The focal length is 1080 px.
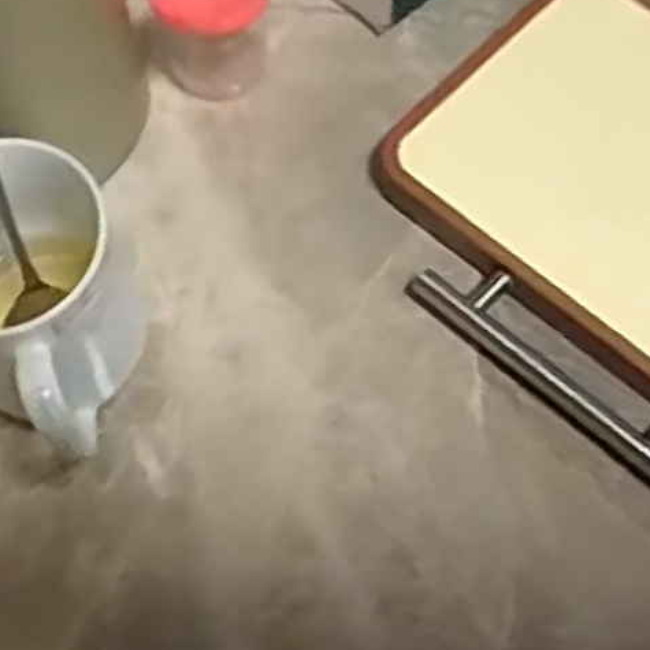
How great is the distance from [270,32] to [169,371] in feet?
0.641

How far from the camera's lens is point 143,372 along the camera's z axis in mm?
476

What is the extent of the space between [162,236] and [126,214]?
0.076 ft

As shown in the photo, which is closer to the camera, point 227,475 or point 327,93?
point 227,475

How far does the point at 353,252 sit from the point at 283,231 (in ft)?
0.111

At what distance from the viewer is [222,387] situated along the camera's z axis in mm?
472

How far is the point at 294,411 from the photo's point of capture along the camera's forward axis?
0.466 meters

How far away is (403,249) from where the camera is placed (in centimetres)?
49.9

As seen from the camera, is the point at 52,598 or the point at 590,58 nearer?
the point at 52,598

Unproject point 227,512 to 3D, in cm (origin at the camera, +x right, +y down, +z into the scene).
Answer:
(-4.1, 7.8, 44.7)

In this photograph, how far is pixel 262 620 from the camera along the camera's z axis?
0.429m

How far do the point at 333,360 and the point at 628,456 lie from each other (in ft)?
0.429

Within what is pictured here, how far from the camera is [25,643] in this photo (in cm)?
42.3

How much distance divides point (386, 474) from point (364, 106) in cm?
19.2

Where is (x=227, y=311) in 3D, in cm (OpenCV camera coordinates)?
(-4.4, -0.6, 48.6)

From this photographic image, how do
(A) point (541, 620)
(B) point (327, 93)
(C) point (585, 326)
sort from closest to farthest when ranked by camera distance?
(A) point (541, 620) < (C) point (585, 326) < (B) point (327, 93)

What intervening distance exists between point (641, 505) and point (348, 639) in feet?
0.434

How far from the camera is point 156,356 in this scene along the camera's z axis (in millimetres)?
480

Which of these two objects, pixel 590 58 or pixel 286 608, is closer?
pixel 286 608

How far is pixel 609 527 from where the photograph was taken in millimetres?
440

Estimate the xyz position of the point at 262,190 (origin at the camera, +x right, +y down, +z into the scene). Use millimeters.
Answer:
(-30, -63, 514)

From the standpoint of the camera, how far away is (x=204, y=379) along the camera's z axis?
47.3cm

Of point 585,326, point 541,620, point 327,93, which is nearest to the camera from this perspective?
point 541,620
